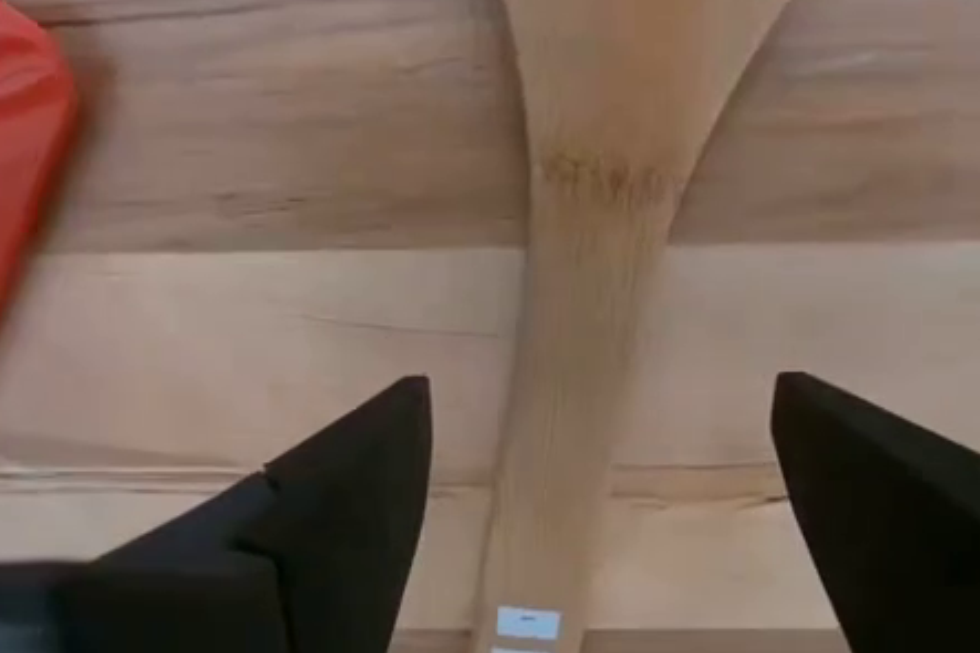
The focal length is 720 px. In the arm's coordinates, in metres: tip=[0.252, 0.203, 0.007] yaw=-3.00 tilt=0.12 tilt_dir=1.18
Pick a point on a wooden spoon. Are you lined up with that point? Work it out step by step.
Wooden spoon: at (587, 299)
Where the gripper would land: (612, 328)
Offset right in the picture ≈ -0.004 m
Offset up in the picture ≈ 0.006 m
Picture right, in the arm's axes = (cos(yaw), sin(yaw)) = (cos(-3.00), sin(-3.00)) = (-0.990, -0.141)
Picture up, in the arm's axes = (-sin(yaw), cos(yaw)) = (0.141, -0.990)
Move = offset right × picture right + offset up × picture up = -0.004 × (-0.990, -0.141) + 0.006 × (0.141, -0.990) = (0.005, -0.005) m
New position = tip + move = (0.252, 0.203) + (0.005, -0.005) = (0.257, 0.198) m
Distance to move = √(0.005² + (-0.005)²) = 0.007 m
Lined up (within 0.02 m)? 0.007 < 0.02, so yes
